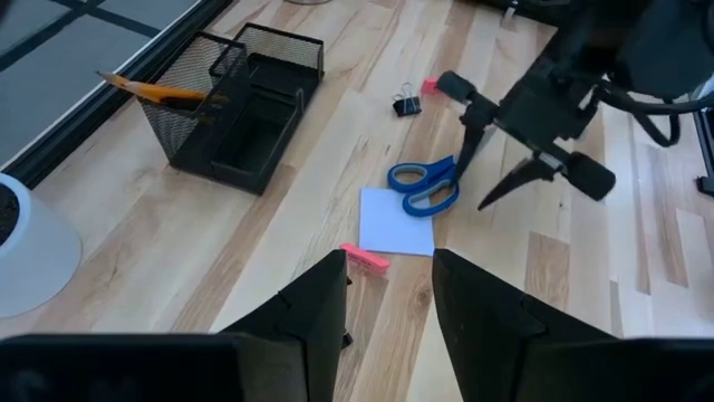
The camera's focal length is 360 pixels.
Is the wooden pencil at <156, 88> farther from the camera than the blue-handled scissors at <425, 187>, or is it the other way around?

The blue-handled scissors.

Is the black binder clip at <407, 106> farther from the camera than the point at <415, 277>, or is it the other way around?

The black binder clip at <407, 106>.

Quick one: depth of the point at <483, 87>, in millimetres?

I'd estimate 521 mm.

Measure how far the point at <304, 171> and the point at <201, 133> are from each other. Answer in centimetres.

roughly 11.1 cm

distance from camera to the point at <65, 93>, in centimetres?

That's 148.8 cm.

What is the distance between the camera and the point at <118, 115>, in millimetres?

408 mm, roughly.

